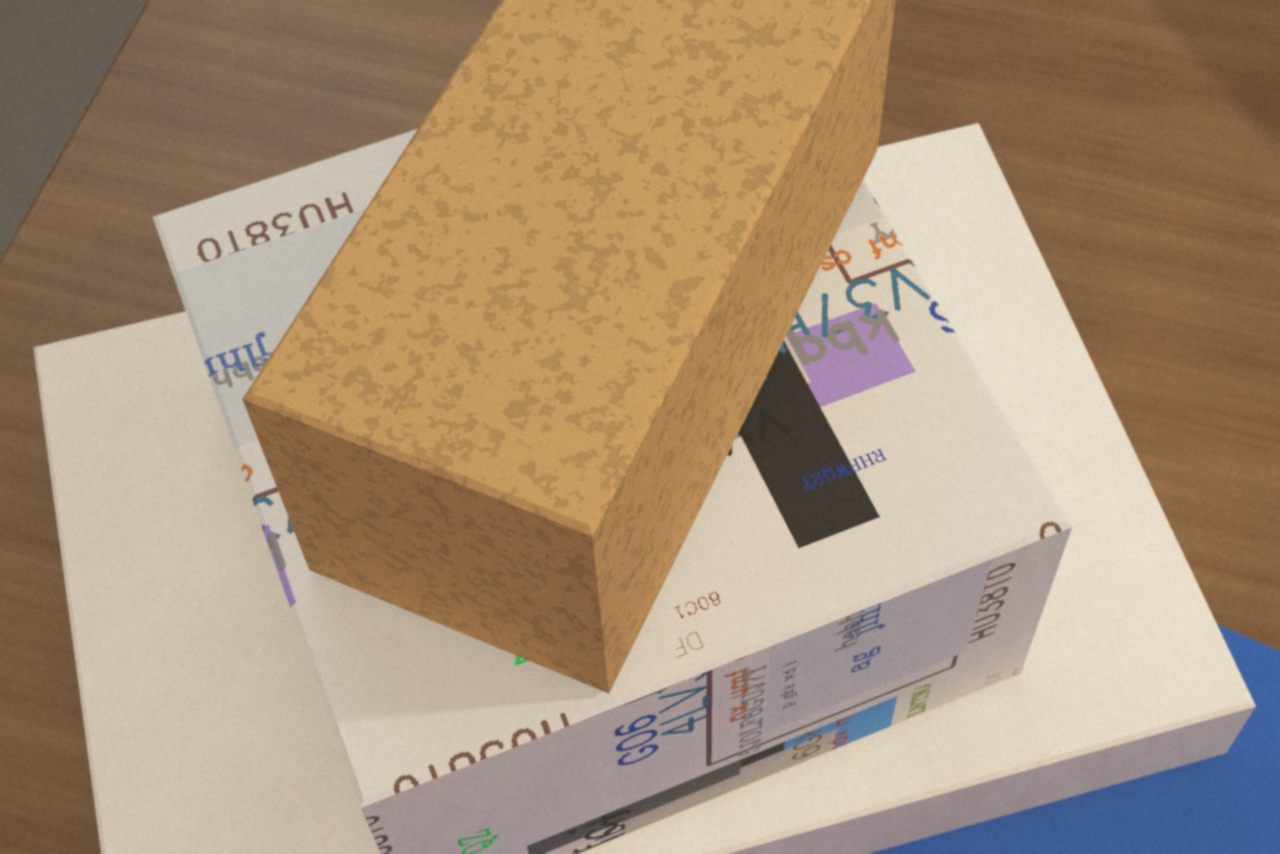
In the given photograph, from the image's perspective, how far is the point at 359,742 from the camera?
25.3 cm

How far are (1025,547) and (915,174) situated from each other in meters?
0.117

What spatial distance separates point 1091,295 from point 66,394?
0.195 metres

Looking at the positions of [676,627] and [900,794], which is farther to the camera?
[900,794]

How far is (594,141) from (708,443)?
0.043 meters

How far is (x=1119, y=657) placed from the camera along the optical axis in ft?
1.025

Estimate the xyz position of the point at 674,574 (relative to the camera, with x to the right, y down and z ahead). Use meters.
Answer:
(0.005, 0.020, 0.264)

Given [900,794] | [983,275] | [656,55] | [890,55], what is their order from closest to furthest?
1. [656,55]
2. [900,794]
3. [983,275]
4. [890,55]

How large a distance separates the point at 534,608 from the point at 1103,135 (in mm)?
209

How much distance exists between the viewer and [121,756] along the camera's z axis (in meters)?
0.309

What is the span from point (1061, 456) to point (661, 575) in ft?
0.334

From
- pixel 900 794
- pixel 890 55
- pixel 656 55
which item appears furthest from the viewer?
pixel 890 55

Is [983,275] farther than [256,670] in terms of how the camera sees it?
Yes

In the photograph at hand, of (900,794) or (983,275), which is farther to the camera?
(983,275)

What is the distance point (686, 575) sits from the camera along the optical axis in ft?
0.867

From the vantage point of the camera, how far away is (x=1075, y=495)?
328 millimetres

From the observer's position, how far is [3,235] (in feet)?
5.025

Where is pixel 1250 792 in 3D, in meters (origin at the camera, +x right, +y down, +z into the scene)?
(0.102, 0.061, 0.323)

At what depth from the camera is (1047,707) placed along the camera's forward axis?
30.8 cm

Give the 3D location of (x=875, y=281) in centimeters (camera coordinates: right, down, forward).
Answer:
(3.5, -2.2, 28.9)

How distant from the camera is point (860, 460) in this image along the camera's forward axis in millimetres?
273

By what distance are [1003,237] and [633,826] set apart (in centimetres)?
13.2

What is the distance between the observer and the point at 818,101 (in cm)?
24.8
